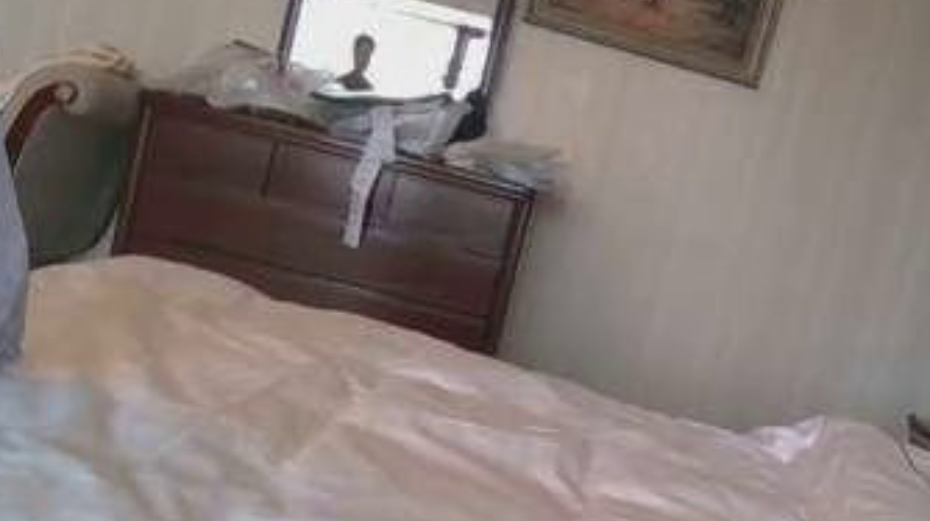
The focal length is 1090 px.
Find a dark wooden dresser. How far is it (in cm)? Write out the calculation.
Position in the image: (240, 196)
Opposite edges: (131, 169), (513, 270)
Apparent size = √((513 - 131)² + (270 - 169)²) = 395 px
Physical size ≈ 115.0 cm
Distance = focal length · physical size / apparent size = 1090 · 115.0 / 395 = 317.3 cm
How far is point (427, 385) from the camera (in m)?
1.478
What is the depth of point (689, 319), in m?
3.775
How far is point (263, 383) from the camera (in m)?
1.224
